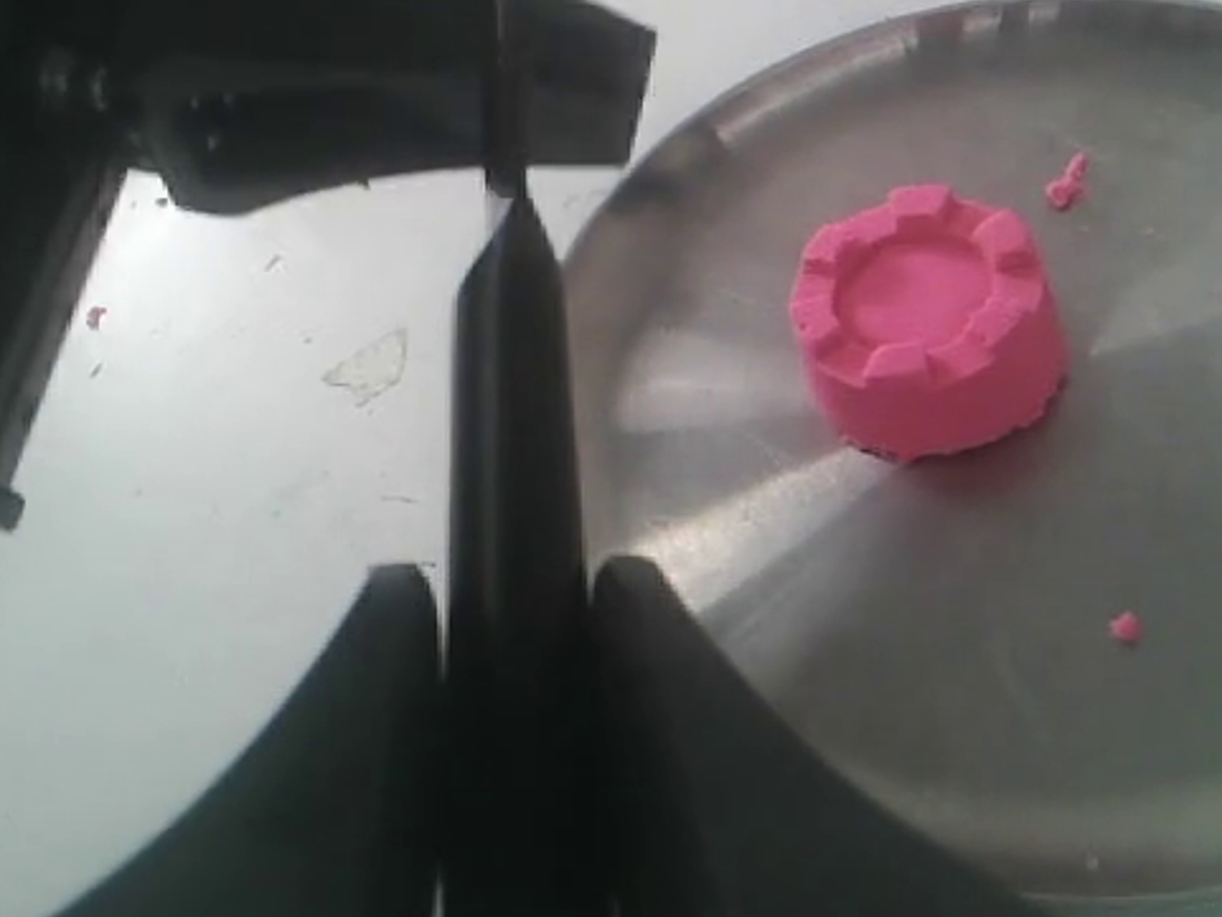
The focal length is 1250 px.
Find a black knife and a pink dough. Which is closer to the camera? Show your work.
Black knife: at (514, 354), depth: about 11.9 cm
Pink dough: at (928, 323), depth: about 32.7 cm
Depths: 11.9 < 32.7
Answer: black knife
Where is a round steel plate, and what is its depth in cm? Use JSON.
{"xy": [1106, 737], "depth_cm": 28.3}
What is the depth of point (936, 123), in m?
0.400
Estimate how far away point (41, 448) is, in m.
0.466
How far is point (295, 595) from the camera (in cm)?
38.6
